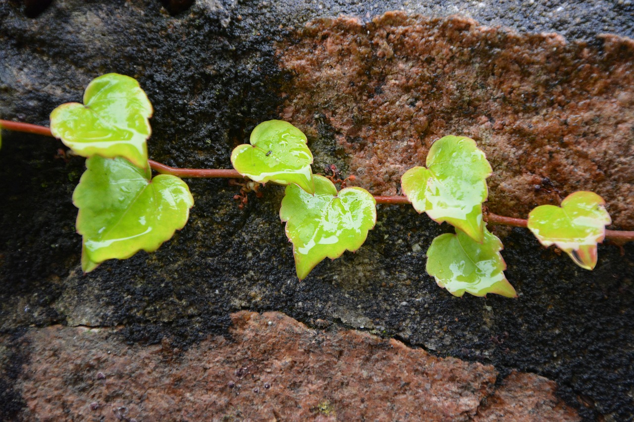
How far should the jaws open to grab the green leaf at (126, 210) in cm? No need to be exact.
approx. 4cm
